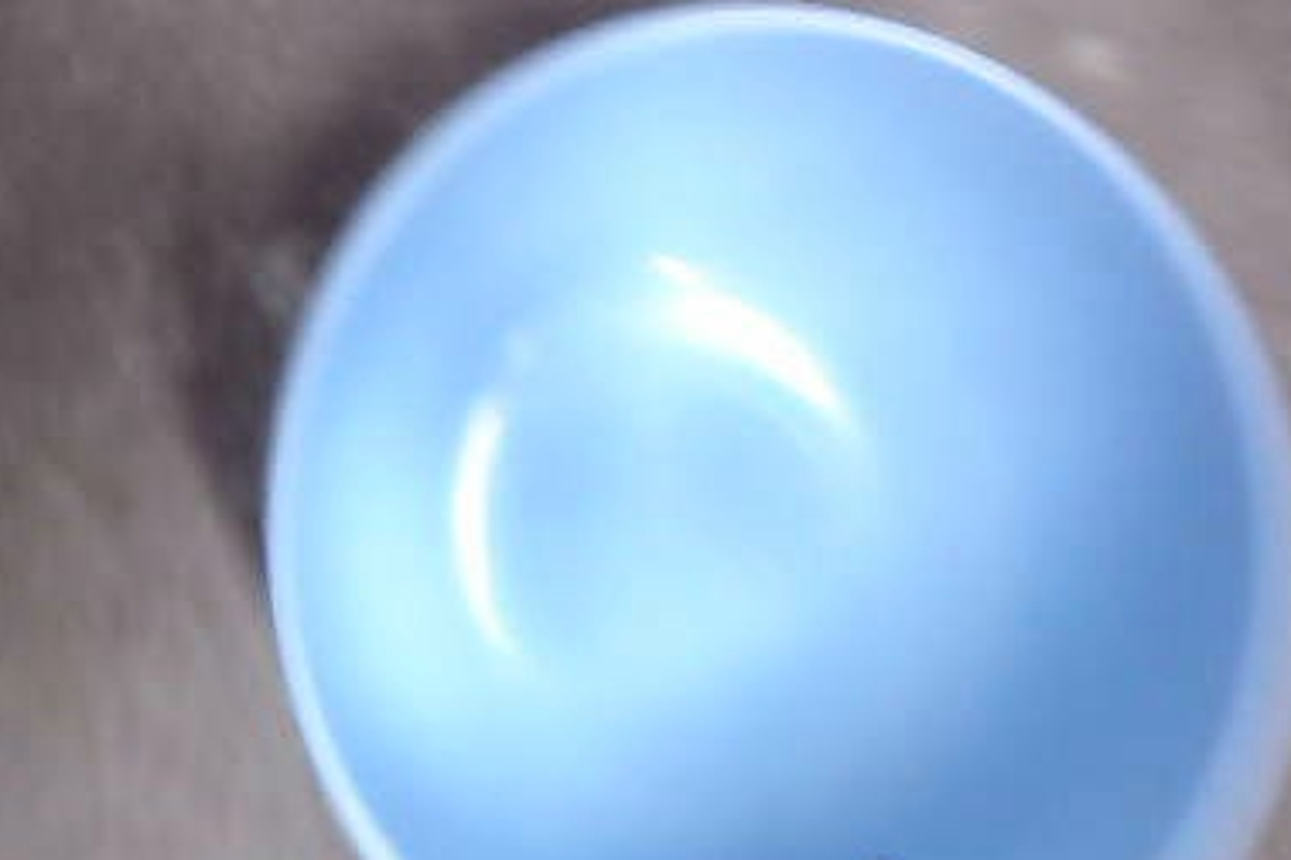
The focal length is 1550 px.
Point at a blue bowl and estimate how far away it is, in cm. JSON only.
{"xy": [790, 476], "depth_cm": 24.7}
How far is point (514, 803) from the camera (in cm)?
22.8
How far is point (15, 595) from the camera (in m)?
0.236
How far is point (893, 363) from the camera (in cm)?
24.2
